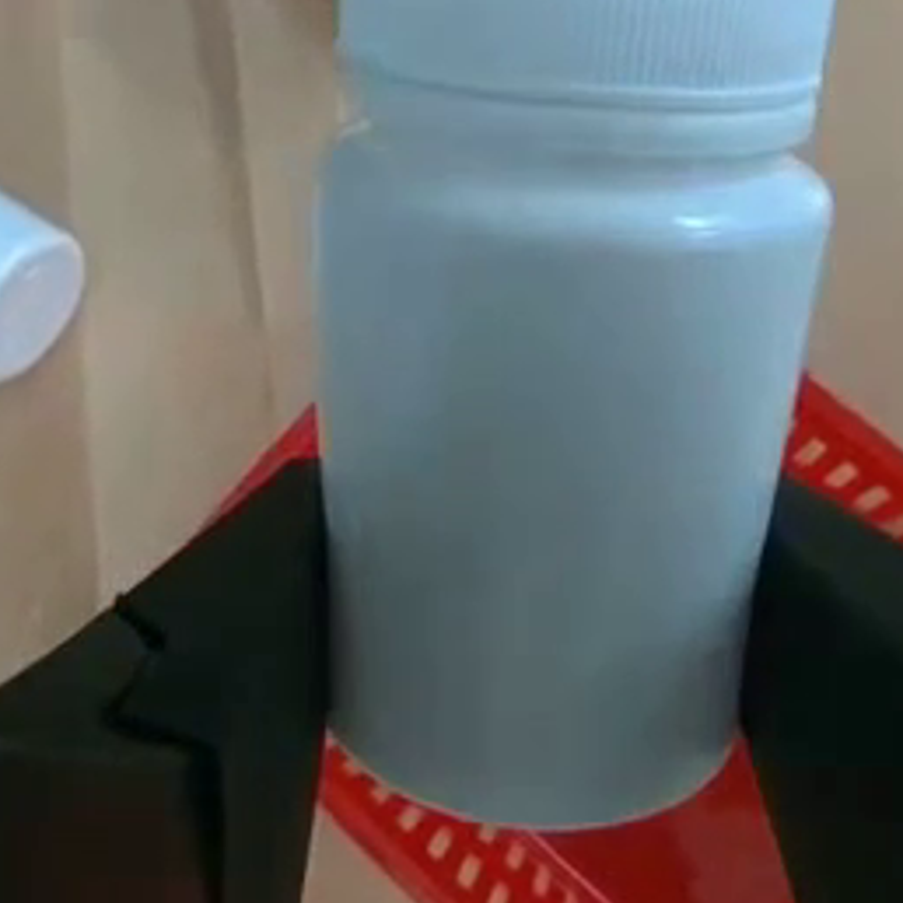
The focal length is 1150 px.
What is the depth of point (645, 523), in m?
0.08
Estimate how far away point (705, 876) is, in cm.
23.5
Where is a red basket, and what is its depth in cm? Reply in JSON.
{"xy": [666, 887], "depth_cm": 23.5}
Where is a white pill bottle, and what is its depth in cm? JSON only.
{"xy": [572, 204], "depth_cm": 7.2}
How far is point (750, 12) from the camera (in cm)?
7.2
